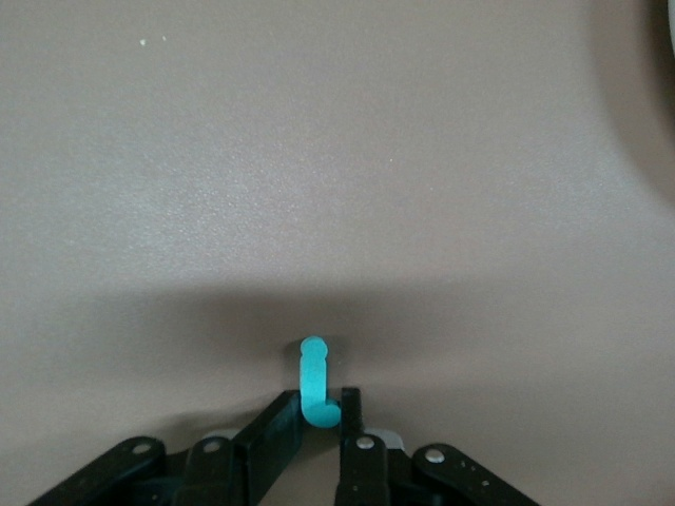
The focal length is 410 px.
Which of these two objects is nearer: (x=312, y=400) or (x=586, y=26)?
(x=312, y=400)

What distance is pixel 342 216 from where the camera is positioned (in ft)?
0.524

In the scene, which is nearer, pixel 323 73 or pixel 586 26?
pixel 323 73

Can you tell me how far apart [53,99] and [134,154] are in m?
0.032

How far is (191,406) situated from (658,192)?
22.0cm

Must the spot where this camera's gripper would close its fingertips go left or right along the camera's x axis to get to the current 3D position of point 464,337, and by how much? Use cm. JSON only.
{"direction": "right", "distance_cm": 6.2}

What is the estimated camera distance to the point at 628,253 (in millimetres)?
183

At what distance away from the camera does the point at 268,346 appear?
0.155 m

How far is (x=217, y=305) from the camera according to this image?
15.1 centimetres

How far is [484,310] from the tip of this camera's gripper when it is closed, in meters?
0.081

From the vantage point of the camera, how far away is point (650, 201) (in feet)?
0.606

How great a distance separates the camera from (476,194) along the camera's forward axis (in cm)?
17.0

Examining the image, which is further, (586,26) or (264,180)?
(586,26)

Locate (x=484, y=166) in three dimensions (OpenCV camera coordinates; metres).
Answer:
(0.060, -0.038, 0.170)

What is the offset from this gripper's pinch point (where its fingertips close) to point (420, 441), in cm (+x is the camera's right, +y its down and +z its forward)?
(4.3, 1.2, 0.1)

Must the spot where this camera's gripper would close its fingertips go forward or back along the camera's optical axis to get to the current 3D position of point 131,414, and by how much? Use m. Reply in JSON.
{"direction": "back", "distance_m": 0.019}

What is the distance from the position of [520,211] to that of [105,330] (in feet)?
0.554

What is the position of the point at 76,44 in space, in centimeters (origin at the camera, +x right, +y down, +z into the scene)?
(-9.3, -7.5, 14.3)

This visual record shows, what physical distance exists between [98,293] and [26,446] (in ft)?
0.186

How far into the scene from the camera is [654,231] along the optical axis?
0.185 metres

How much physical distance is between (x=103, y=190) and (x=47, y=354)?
0.198 ft

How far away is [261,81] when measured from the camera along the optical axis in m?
0.154

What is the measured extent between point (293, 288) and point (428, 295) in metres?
0.055

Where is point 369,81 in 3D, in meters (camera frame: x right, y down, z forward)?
(0.011, -0.070, 0.161)

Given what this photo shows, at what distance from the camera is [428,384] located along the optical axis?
0.544 feet
